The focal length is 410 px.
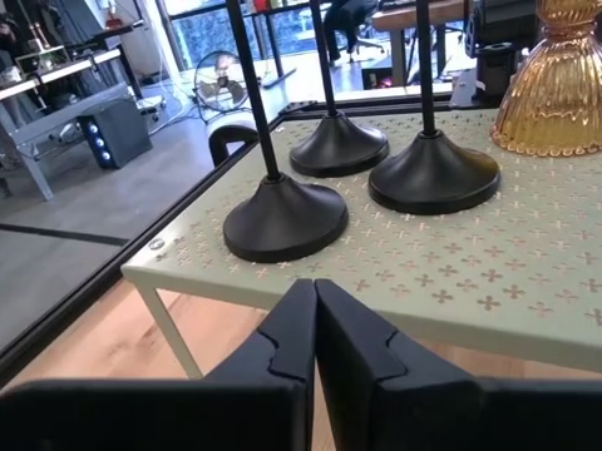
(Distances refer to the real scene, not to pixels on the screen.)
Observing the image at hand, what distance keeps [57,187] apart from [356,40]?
3.004 m

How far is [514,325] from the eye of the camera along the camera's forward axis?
0.143 m

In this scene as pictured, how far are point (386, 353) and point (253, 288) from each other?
125mm

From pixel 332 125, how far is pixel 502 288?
16.1 centimetres

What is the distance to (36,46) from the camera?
3.326m

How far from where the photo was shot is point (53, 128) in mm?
3334

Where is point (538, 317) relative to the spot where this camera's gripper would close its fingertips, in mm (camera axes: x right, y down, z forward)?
(78, 12, 34)

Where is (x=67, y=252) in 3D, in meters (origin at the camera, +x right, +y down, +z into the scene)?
(-1.477, 0.170, 2.470)

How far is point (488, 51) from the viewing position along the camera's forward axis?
24.44 inches

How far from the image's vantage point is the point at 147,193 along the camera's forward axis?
9.858 ft

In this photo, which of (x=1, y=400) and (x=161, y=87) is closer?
(x=1, y=400)

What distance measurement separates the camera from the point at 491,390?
1.40 inches

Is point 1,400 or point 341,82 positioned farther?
point 341,82

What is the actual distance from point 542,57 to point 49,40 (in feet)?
13.886

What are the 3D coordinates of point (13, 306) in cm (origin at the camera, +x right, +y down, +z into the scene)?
(-153.1, 43.0, 205.5)

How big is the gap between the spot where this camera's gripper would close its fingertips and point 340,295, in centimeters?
1.6

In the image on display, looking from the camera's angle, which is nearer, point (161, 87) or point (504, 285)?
point (504, 285)

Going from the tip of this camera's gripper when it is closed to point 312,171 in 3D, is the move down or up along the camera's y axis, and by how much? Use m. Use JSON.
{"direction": "up", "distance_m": 0.056}

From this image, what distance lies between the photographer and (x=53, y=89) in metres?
3.494

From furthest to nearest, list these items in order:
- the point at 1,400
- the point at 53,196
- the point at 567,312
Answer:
the point at 53,196
the point at 567,312
the point at 1,400

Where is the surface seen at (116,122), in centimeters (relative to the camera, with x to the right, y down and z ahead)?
(-164.2, -91.7, 351.0)

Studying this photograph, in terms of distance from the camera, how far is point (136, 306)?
426mm

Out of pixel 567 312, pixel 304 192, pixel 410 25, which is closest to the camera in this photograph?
pixel 567 312

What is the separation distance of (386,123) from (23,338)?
0.403 metres

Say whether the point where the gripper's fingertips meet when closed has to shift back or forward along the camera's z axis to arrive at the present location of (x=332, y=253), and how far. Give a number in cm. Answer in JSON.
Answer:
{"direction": "forward", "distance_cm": 8.8}

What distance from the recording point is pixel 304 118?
80.6 cm

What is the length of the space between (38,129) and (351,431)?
392.8cm
